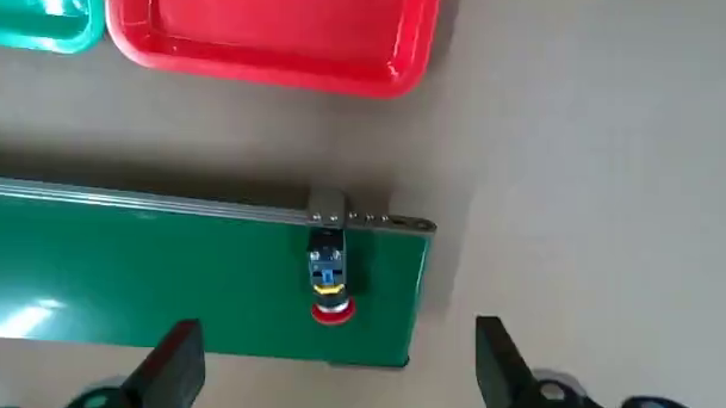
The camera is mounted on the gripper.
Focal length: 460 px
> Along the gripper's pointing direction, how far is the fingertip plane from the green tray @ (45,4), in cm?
25.1
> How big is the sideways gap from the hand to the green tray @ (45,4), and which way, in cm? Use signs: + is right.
-26.6
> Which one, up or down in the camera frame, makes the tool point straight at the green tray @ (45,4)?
up
